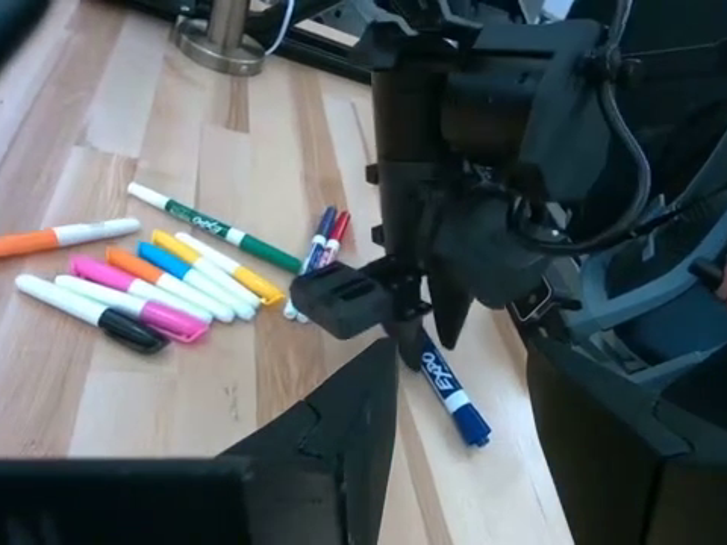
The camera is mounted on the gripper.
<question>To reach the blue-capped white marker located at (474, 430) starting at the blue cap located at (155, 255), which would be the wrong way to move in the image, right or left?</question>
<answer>left</answer>
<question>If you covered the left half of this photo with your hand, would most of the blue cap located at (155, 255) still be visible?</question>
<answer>no</answer>
